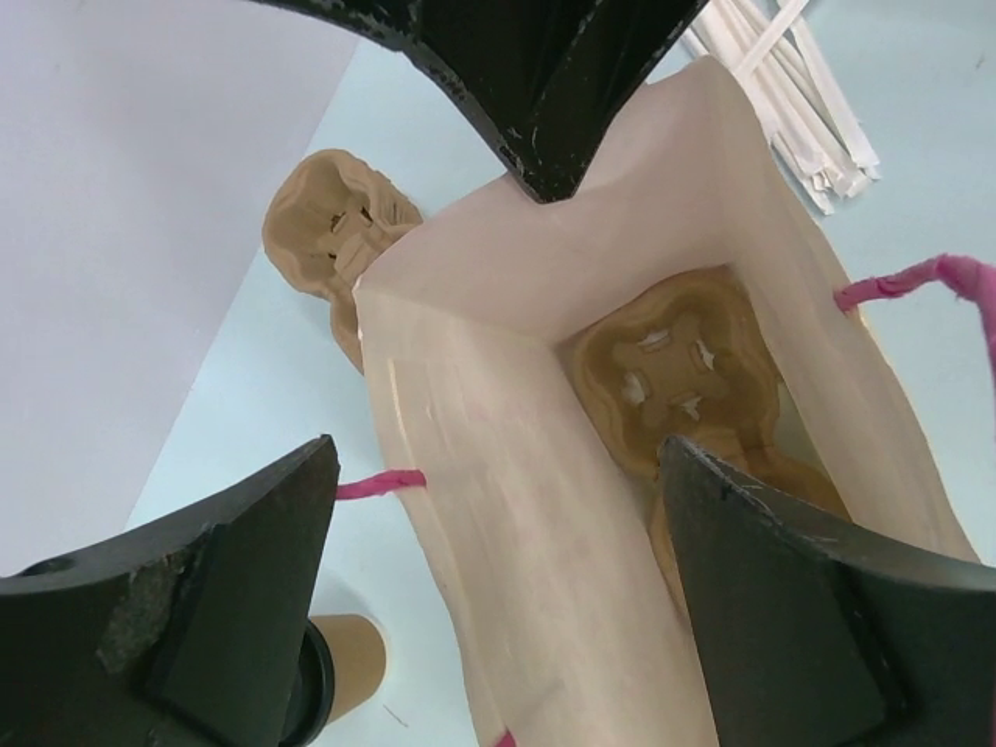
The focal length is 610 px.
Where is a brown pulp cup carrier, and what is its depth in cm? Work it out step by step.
Position in the image: (676, 364)
Opposite edges: (617, 463), (777, 389)
Span in pixels = √((777 - 617)² + (463 - 389)²) = 176 px
Actual span ≈ 9.6 cm
Distance from the camera = focal length × actual span / span in pixels = 610 × 9.6 / 176 = 33.3 cm
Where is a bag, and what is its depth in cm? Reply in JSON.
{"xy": [526, 517], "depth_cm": 21.8}
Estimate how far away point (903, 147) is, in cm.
38.4
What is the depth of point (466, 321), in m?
0.23
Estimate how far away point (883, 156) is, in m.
0.39
